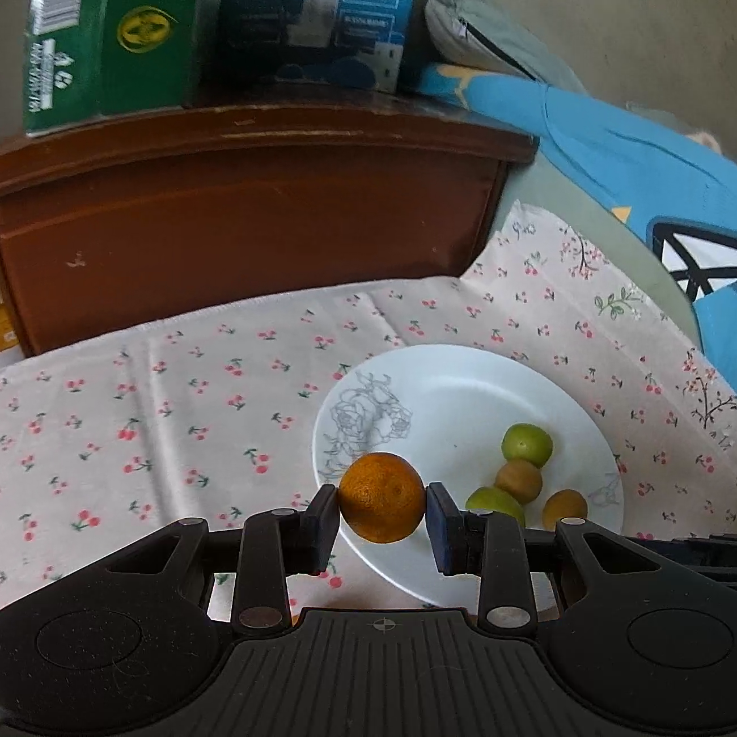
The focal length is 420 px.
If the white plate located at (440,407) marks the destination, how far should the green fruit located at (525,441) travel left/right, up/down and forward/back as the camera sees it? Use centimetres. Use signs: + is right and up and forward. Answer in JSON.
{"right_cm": -4.8, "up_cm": 1.9, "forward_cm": 4.4}
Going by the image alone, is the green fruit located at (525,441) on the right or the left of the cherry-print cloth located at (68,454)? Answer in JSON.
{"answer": "right"}
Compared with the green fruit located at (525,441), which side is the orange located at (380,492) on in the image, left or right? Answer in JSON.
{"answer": "left"}
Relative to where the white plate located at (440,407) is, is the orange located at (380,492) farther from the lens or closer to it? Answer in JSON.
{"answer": "closer"}
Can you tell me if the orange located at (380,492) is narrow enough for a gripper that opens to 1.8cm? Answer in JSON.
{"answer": false}
